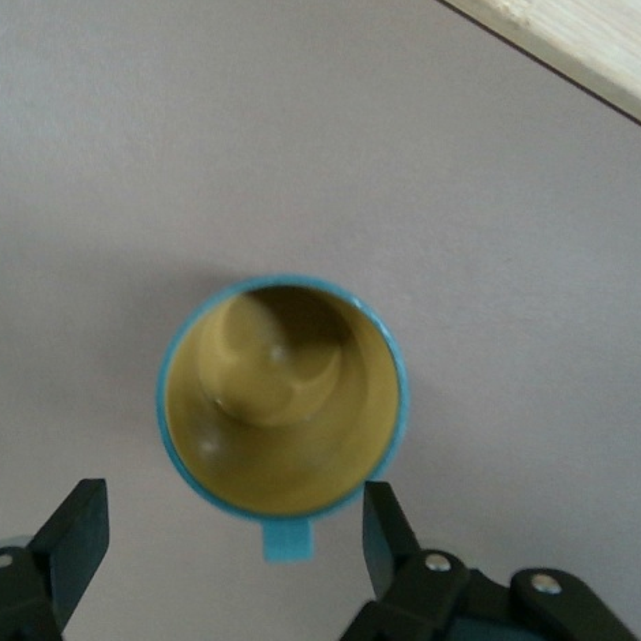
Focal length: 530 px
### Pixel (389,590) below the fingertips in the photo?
yes

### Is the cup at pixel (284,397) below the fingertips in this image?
no

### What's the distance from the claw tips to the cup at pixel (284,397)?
4.2 inches

